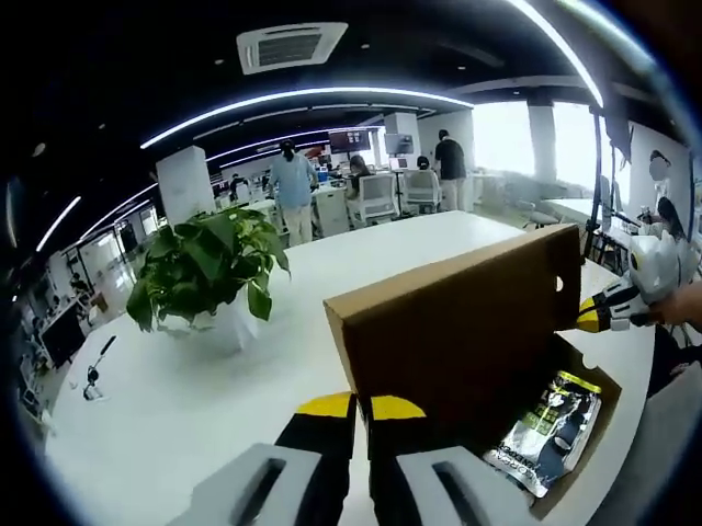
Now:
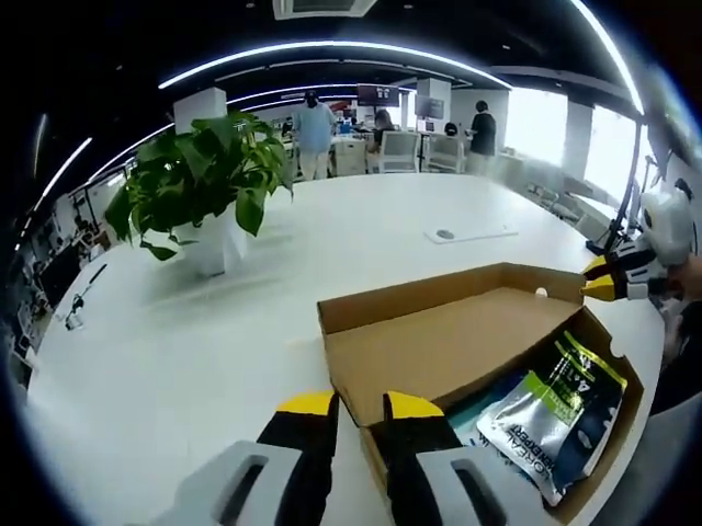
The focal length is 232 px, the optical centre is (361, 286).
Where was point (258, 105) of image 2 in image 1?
[236, 160]
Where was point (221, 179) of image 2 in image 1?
[226, 270]
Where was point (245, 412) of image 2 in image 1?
hidden
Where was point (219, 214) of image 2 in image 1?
[231, 302]
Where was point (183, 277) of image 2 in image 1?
[200, 355]
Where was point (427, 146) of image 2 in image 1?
[403, 182]
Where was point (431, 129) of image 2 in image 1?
[404, 166]
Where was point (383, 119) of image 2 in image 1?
[358, 165]
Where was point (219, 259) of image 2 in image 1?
[235, 338]
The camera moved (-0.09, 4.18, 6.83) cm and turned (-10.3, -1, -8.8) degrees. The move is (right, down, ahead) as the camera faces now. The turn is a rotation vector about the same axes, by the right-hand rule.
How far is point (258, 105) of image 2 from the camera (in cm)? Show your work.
Same point in image 1: (236, 160)
Lens distortion: too large to triangulate
Depth ≈ 421.8 cm
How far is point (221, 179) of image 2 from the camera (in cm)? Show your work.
Same point in image 1: (226, 270)
Lens distortion: too large to triangulate
Depth ≈ 27.0 cm
